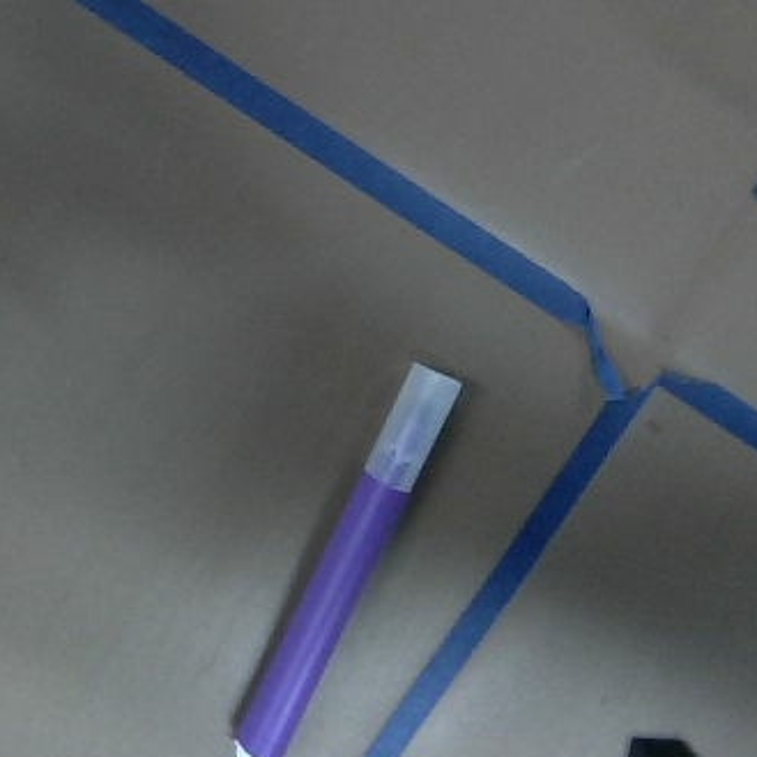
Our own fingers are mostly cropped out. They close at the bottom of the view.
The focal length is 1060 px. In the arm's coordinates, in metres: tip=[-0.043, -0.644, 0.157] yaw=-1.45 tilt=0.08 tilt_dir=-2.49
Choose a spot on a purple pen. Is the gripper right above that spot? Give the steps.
Purple pen: pixel (426, 401)
Where the gripper would land: (239, 473)
Error right in the image ~ 0.054 m
Error up in the image ~ 0.022 m
Image right, in the arm's axes = (cos(yaw), sin(yaw)) = (cos(-1.45), sin(-1.45)) = (0.121, -0.993)
Image up, in the arm's axes = (-sin(yaw), cos(yaw)) = (0.993, 0.121)
Move = error right * image right + error up * image up = 0.054 * (0.121, -0.993) + 0.022 * (0.993, 0.121) = (0.028, -0.051) m
Target = tip + move = (-0.043, -0.644) + (0.028, -0.051) = (-0.015, -0.695) m
Length of the move = sqrt(0.028**2 + (-0.051)**2) = 0.058 m
Lined up (within 0.02 m)? 0.058 >= 0.02, so no
